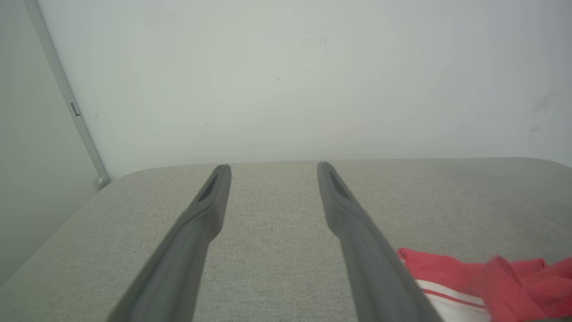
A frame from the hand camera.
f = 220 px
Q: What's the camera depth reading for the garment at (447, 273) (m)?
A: It's about 0.235 m away.
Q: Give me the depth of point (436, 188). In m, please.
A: 0.396 m from the camera.
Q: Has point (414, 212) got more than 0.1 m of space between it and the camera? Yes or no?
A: Yes.
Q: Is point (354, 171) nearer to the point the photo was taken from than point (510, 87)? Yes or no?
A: Yes.
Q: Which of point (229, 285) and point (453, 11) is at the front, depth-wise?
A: Looks like point (229, 285).
